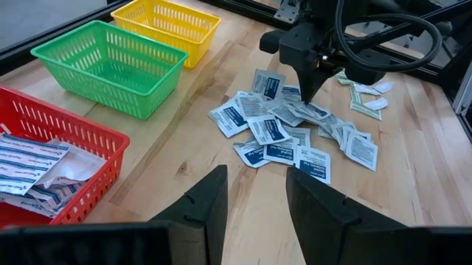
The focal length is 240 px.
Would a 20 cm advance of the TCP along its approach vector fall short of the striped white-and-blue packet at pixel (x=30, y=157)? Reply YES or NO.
NO
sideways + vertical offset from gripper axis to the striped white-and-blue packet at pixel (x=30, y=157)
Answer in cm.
left: 20.3 cm, down: 3.9 cm
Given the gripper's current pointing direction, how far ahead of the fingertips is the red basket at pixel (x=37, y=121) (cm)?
approximately 13.7 cm
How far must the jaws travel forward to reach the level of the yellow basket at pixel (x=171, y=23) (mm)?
approximately 411 mm
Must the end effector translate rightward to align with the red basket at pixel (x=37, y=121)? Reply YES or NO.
NO
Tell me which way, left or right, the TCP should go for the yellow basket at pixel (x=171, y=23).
left
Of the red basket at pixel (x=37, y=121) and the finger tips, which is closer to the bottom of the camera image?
the finger tips
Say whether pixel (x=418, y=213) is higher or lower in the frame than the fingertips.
lower
